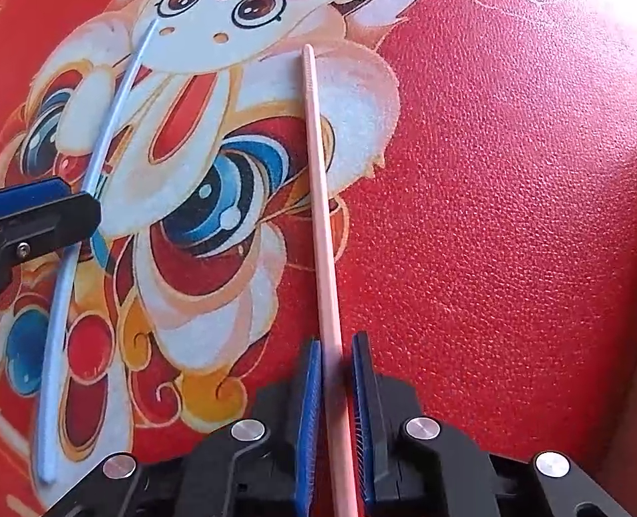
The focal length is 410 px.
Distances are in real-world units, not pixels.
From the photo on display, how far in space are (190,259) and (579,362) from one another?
0.14 metres

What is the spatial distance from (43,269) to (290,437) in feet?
0.47

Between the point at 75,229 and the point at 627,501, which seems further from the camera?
the point at 75,229

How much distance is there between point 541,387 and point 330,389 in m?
0.07

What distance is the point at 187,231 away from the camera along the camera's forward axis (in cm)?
14.8

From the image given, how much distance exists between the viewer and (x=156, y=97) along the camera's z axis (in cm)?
16.9

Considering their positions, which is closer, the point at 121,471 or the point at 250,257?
the point at 121,471

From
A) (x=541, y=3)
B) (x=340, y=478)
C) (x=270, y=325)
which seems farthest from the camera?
(x=541, y=3)

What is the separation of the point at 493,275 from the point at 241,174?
0.319 ft

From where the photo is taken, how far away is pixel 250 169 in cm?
15.1

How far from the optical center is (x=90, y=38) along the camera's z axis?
19.2 centimetres

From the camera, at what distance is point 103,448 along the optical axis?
0.426ft

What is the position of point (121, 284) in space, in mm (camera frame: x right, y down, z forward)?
(-76, 10, 146)

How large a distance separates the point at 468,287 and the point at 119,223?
134 millimetres

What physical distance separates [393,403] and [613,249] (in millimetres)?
106

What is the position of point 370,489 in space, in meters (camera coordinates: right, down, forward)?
(0.009, 0.041, 0.065)

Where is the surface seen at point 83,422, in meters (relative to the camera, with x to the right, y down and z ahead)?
(-0.092, 0.064, 0.134)

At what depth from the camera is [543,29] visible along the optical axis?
0.15 m

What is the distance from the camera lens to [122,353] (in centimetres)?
13.9

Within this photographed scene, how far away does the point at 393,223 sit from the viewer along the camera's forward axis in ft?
0.45

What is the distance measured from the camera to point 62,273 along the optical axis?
0.15 meters

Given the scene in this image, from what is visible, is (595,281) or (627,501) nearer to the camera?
(627,501)

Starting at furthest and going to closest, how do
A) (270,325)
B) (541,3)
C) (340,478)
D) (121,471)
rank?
(541,3)
(270,325)
(340,478)
(121,471)
